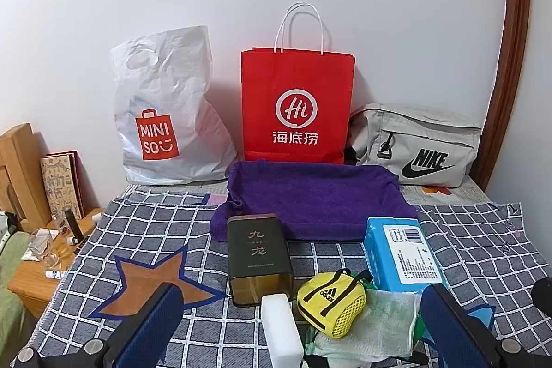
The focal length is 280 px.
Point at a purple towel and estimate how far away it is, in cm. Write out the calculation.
Location: (321, 201)
Endpoints: (226, 200), (404, 200)
Span in pixels = 404 − 226 = 178 px
Real span ≈ 34.0 cm
Depth = focal length × real span / span in pixels = 280 × 34.0 / 178 = 53.5 cm
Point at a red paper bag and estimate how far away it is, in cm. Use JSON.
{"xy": [296, 95], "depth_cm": 54.0}
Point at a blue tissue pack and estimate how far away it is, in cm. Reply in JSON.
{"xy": [403, 263], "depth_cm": 36.0}
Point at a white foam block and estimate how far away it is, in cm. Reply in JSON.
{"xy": [278, 320], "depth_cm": 28.5}
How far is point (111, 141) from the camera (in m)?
0.657
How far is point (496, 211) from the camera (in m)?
0.575
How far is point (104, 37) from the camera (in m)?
0.494
